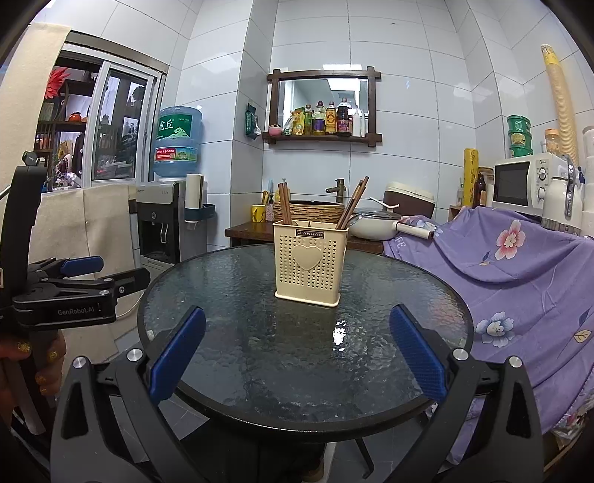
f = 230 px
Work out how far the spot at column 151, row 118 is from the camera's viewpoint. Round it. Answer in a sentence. The camera is separated from the spot at column 151, row 118 by 104 cm.
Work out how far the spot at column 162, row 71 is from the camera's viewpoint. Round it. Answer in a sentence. The camera is separated from the spot at column 162, row 71 by 96 cm.
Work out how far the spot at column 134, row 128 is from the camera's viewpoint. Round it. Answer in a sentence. The camera is separated from the spot at column 134, row 128 by 98 cm.
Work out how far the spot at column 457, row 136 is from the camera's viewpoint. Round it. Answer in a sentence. The camera is separated from the spot at column 457, row 136 by 113 cm.
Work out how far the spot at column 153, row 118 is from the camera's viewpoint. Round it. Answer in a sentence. The camera is separated from the spot at column 153, row 118 by 105 cm.
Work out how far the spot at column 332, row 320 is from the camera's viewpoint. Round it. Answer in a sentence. The camera is separated from the spot at column 332, row 320 by 39 cm.
